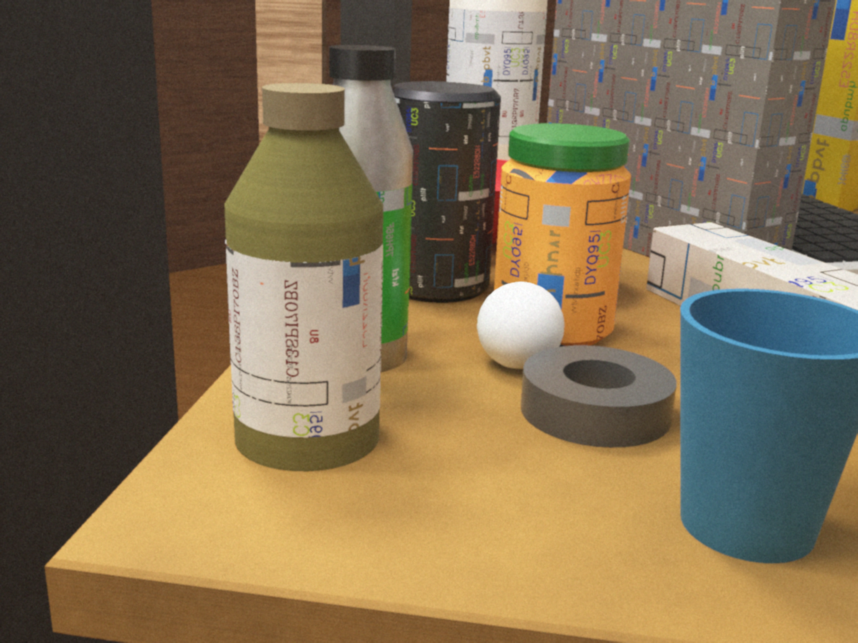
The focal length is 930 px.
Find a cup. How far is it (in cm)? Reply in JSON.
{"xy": [764, 418], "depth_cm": 29.2}
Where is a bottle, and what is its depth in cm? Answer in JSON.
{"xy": [304, 289], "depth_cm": 33.7}
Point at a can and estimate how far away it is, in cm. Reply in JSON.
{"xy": [451, 186], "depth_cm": 52.6}
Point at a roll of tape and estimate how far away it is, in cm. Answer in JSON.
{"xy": [595, 407], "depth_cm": 38.5}
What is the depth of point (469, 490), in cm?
35.4
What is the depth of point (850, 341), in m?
0.322
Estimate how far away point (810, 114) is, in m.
0.588
